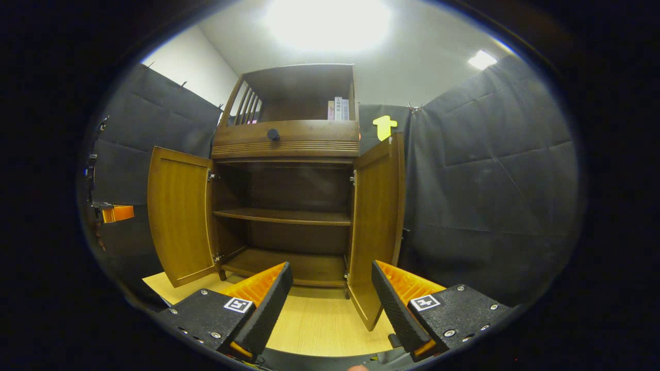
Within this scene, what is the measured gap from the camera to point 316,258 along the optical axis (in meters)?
0.774

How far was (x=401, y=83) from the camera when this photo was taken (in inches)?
49.72

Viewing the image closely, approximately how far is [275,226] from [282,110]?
0.782 m

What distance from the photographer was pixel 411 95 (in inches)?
48.73

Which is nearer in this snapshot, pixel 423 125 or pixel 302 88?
pixel 302 88

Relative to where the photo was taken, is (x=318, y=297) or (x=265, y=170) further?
(x=265, y=170)

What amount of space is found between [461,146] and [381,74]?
1327 millimetres

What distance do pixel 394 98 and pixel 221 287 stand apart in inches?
77.15

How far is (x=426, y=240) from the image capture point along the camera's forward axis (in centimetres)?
82.3

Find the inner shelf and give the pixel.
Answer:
(283, 216)

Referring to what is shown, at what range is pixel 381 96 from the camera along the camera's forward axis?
4.246ft

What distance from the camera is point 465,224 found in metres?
0.570

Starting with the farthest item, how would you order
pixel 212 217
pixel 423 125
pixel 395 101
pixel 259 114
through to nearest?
pixel 395 101
pixel 423 125
pixel 259 114
pixel 212 217

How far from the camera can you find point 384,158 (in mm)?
298

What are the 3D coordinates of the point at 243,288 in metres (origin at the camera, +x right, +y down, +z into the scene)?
(-0.063, 0.081, 0.087)

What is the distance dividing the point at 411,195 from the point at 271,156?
0.973 metres

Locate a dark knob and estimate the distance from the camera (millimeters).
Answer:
(273, 134), 483 millimeters

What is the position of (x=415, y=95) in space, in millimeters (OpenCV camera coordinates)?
(822, -1042, 1226)

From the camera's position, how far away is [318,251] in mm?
849
